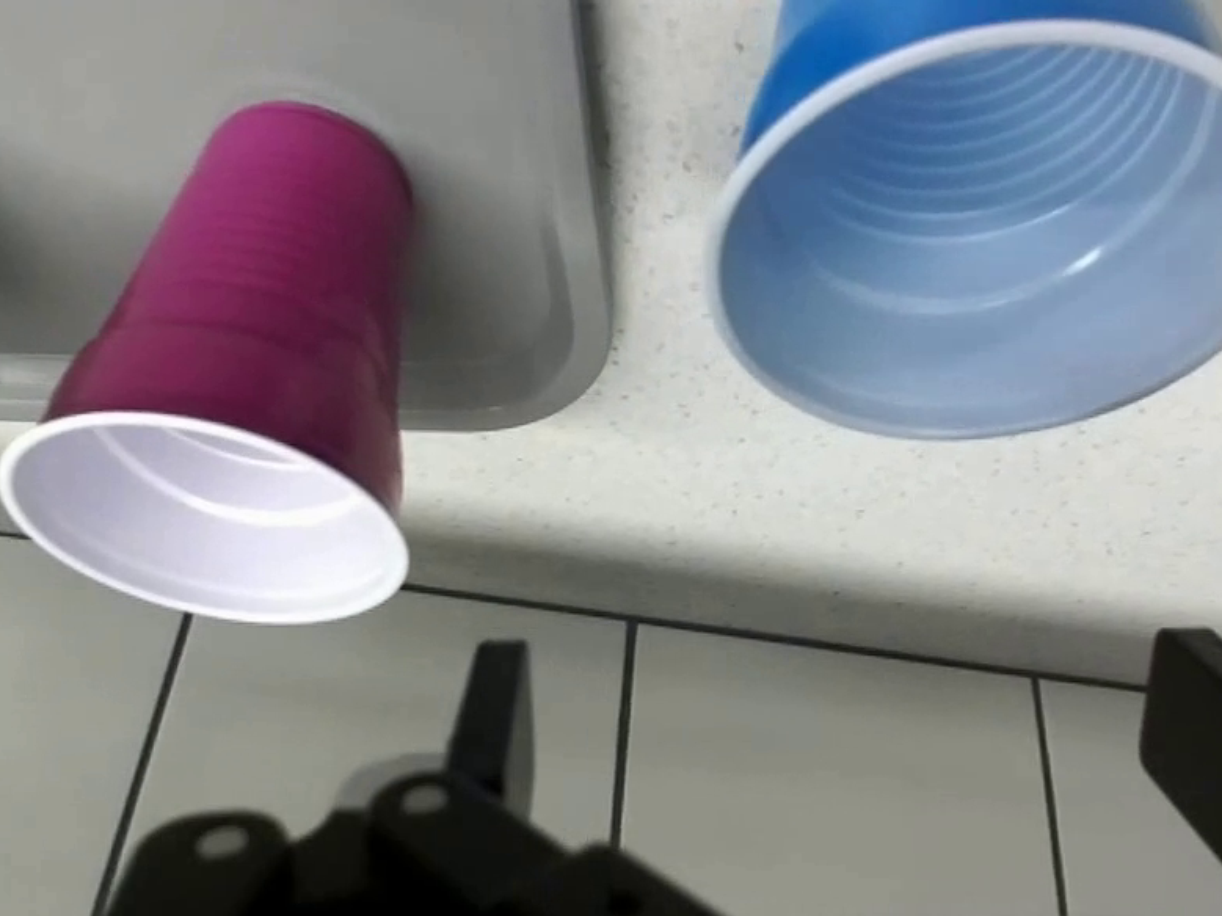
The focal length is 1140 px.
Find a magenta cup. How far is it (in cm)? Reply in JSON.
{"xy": [206, 472], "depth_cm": 31.0}
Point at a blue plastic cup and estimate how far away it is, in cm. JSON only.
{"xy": [1007, 229], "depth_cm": 23.5}
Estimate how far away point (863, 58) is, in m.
0.156
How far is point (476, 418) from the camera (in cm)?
39.9
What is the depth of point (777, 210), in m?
0.217
